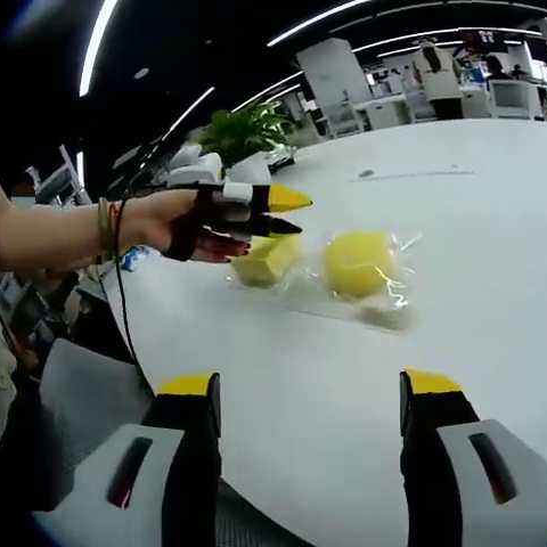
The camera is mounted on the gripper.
[request] If this image were projected onto a thin translucent screen, which side of the round block at pixel <360, 262> would the square block at pixel <263, 261> seem to be on, left or right, to someone standing behind the screen? Answer in JSON.
[reply] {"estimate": "right"}
[request] Nudge the round block at pixel <360, 262> a little rightward in the picture: are the square block at pixel <263, 261> and the round block at pixel <360, 262> then further apart or closer together? Answer in JSON.
[reply] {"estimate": "further apart"}
